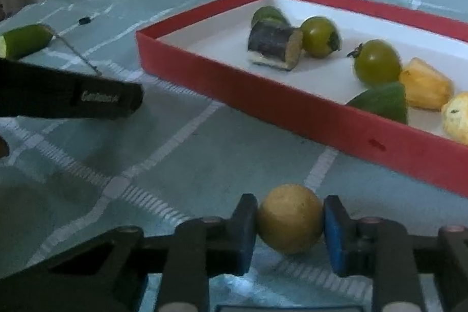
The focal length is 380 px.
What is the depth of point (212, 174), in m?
0.201
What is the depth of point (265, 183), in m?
0.196
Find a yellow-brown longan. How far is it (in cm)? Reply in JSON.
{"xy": [290, 218], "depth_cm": 12.4}
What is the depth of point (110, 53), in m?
0.336
